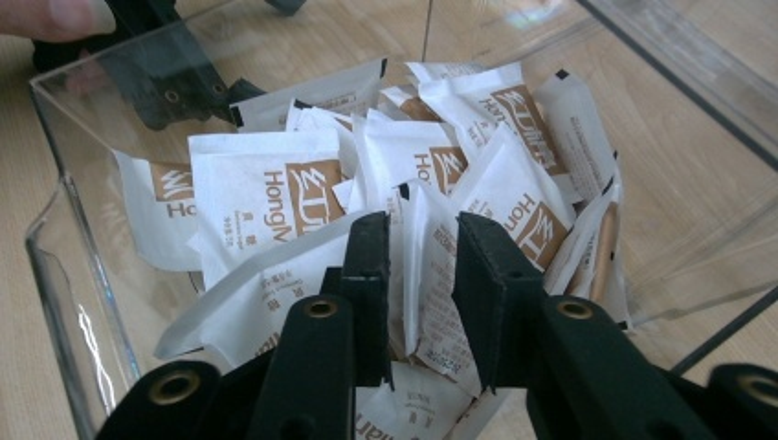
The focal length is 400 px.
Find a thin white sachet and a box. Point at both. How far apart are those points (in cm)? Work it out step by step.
Thin white sachet: at (266, 173), depth ≈ 13.3 cm
Box: at (681, 83), depth ≈ 24.1 cm
Difference across the image ≈ 22.9 cm
Depth difference = 24.1 − 13.3 = 10.8 cm
Distance = √(difference across the image² + depth difference²) = √(22.9² + 10.8²) = 25.3 cm
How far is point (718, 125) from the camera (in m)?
0.228
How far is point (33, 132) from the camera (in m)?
0.218
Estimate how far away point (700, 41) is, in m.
0.255
